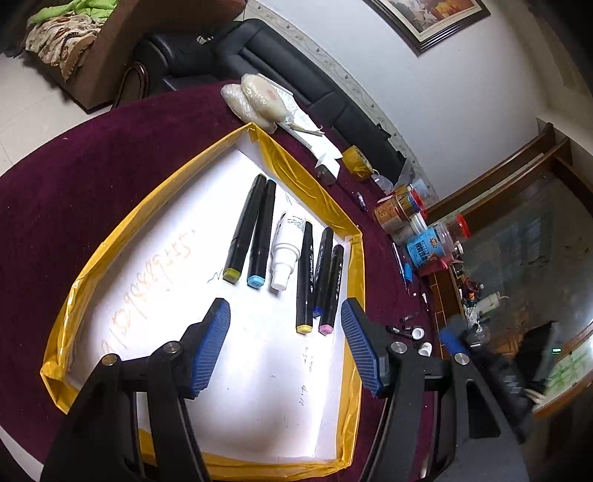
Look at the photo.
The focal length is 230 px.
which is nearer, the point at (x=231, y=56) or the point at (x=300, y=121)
The point at (x=300, y=121).
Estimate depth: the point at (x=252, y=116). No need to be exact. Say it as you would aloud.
Twelve inches.
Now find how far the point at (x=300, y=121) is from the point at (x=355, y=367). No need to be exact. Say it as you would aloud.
Twenty inches.
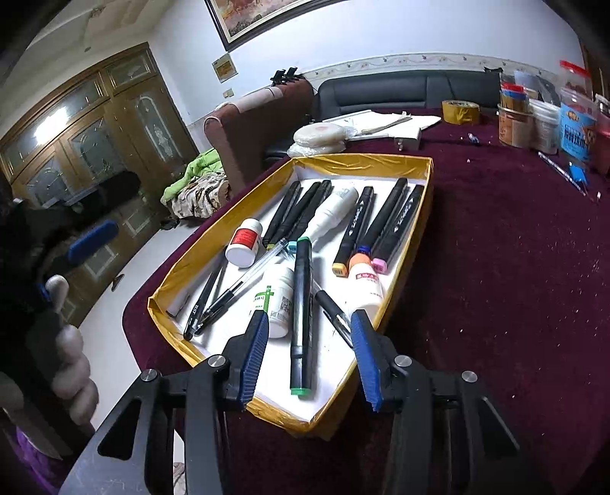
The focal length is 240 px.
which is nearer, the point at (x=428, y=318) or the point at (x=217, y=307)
The point at (x=428, y=318).
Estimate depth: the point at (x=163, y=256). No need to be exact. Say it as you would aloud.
Seventy-six inches.
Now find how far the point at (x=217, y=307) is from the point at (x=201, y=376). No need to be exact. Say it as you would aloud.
Six inches.
